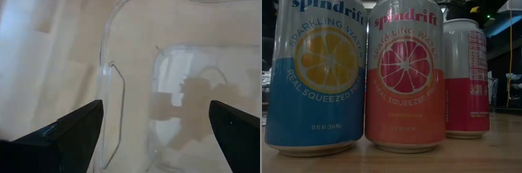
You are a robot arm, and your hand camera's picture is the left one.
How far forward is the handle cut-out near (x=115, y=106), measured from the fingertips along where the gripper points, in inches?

approximately 4.0 inches

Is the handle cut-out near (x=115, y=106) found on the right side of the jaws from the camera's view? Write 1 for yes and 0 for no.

0

